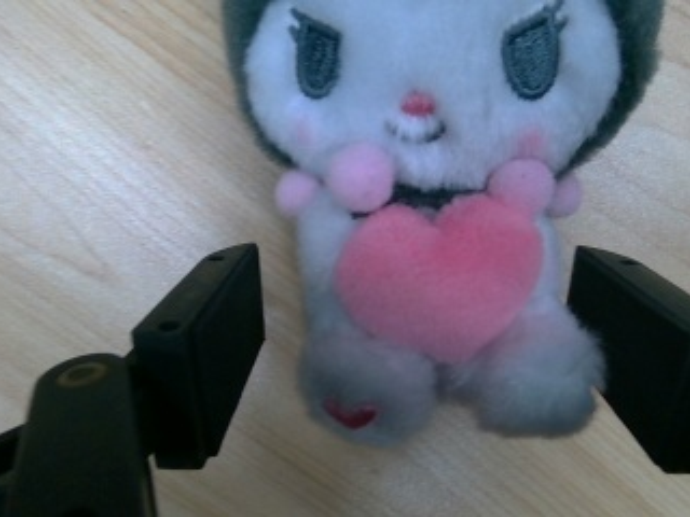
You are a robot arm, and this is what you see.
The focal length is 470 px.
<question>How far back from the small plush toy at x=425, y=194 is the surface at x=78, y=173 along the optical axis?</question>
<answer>51 millimetres.</answer>
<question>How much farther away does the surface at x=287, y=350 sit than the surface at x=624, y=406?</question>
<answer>46 millimetres.</answer>
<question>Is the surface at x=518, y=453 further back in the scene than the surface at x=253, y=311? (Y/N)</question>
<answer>Y.</answer>
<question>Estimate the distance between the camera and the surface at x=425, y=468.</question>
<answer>127 millimetres.</answer>
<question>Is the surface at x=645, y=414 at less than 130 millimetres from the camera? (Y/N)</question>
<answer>Y.</answer>
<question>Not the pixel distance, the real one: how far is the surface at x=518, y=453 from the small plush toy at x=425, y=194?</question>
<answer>97 millimetres.</answer>
